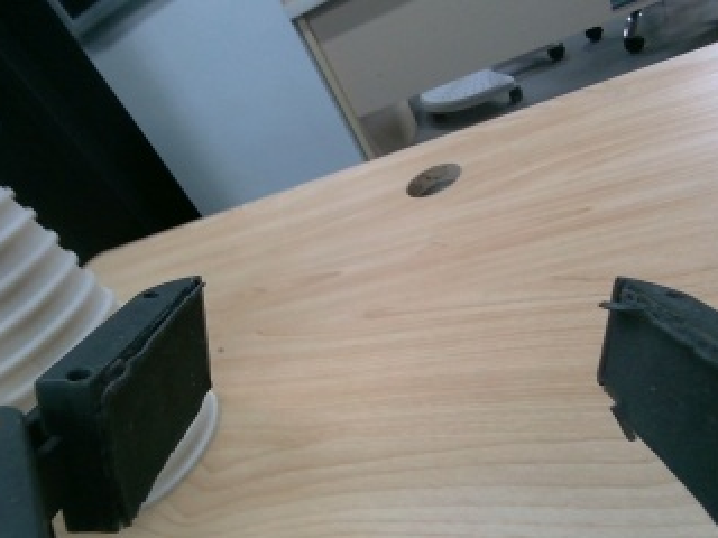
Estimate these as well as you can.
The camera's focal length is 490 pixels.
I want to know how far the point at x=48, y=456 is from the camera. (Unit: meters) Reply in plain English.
In this image, the depth of the point at x=48, y=456 is roughly 0.061 m.
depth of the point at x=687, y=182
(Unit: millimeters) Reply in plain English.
Relative to the camera, the point at x=687, y=182 sits at a depth of 272 mm.
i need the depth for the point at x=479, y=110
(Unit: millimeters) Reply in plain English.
In camera coordinates, the point at x=479, y=110 has a depth of 2005 mm.
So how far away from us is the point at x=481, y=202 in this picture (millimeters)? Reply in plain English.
In this image, the depth of the point at x=481, y=202 is roughly 354 mm.
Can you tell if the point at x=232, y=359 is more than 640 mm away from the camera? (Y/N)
N
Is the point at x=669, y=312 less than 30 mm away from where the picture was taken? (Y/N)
N
